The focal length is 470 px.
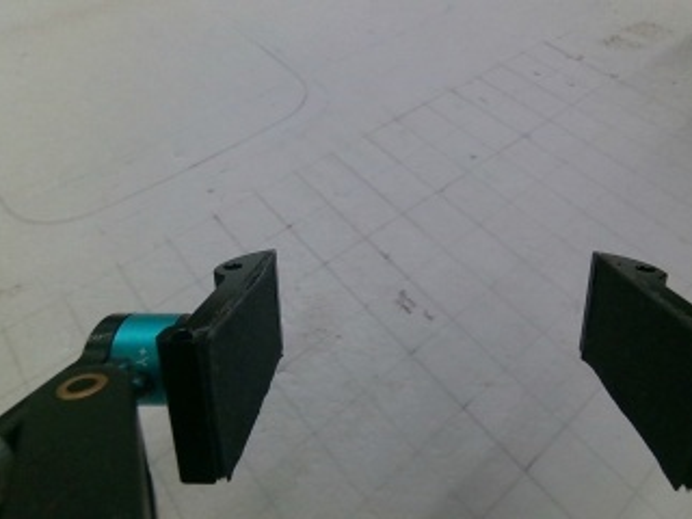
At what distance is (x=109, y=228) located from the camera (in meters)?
0.191

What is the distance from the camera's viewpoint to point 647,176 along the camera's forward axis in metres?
0.200

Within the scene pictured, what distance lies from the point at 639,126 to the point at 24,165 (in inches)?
11.26

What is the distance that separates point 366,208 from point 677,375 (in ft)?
0.449

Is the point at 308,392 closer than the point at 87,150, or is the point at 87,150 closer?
the point at 308,392

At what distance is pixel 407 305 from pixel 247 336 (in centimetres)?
8.8

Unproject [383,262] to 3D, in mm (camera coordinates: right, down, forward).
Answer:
(15, 1, 176)

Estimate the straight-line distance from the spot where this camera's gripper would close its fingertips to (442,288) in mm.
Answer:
58

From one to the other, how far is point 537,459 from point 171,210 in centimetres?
16.1

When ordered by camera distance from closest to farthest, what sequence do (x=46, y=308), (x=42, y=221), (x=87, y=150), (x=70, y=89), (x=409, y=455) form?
1. (x=409, y=455)
2. (x=46, y=308)
3. (x=42, y=221)
4. (x=87, y=150)
5. (x=70, y=89)

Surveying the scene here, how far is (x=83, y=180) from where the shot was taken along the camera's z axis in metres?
0.208

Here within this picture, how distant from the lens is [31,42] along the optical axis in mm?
277

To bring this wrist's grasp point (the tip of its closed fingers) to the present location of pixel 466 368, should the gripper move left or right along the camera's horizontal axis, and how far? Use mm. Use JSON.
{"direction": "right", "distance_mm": 19}

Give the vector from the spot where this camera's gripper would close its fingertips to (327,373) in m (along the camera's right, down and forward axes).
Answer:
(-0.025, 0.029, 0.039)

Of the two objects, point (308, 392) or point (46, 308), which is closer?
point (308, 392)

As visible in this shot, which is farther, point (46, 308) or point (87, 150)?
point (87, 150)

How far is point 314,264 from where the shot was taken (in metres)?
0.176

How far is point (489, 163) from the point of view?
0.208 meters

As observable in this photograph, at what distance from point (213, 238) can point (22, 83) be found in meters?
0.155

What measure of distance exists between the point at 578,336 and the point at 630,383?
80 millimetres

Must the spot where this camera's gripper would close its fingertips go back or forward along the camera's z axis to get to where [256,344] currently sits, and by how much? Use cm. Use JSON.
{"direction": "back", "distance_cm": 2.3}

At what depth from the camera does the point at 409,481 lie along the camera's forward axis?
130 mm

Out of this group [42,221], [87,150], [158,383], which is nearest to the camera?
[158,383]

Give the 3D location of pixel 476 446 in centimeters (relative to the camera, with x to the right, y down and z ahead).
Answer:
(3.9, 5.5, 13.5)

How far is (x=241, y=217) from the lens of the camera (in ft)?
0.630

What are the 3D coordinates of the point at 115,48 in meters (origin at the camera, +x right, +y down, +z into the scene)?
(-0.127, -0.117, 0.271)

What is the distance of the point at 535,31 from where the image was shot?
278 mm
